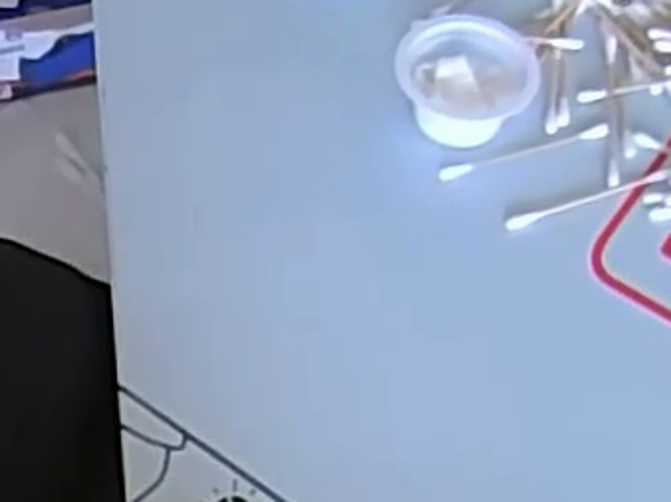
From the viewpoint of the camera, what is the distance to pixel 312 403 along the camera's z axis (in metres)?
0.413

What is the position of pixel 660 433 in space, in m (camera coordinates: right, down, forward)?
(0.109, 0.061, 0.413)

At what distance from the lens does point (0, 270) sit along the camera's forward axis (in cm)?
43.2

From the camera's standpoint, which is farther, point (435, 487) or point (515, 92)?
point (515, 92)

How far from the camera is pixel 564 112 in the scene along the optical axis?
1.575 ft

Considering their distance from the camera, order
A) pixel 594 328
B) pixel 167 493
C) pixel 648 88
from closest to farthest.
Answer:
pixel 167 493 < pixel 594 328 < pixel 648 88

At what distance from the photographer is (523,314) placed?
435mm

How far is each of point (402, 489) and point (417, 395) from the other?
0.116 feet

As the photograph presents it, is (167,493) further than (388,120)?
No

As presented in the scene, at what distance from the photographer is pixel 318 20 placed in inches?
19.74

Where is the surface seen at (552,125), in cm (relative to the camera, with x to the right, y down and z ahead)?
(8.6, -5.0, 47.7)

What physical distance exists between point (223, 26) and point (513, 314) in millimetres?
174

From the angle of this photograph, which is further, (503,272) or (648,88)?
(648,88)

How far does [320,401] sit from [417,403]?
0.033m

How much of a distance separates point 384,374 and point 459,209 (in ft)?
0.248

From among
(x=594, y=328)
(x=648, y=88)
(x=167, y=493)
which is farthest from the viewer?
(x=648, y=88)

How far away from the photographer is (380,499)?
394mm

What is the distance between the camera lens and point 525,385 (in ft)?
1.383

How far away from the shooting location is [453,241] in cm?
45.2

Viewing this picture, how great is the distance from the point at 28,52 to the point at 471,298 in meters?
0.691

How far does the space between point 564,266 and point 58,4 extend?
26.26 inches

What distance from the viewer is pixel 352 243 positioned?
45.3 cm

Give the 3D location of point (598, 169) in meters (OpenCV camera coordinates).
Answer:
(0.102, -0.032, 0.470)
